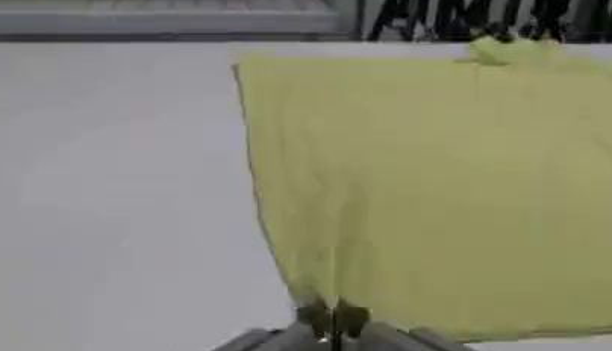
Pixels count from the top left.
- the fabric @ (x=512, y=179) / the point at (x=227, y=97) distance: 261 mm
- greater camera distance (the point at (x=177, y=141), the point at (x=488, y=298)): The point at (x=177, y=141)
- the fabric @ (x=512, y=179) distance from viewpoint: 358 mm
- line length the point at (x=441, y=232) to the point at (x=126, y=318): 181 mm
- farthest of the point at (x=564, y=86) and the point at (x=227, y=97): The point at (x=564, y=86)
- nearest to cam (the point at (x=0, y=99)|the point at (x=126, y=318)): The point at (x=126, y=318)
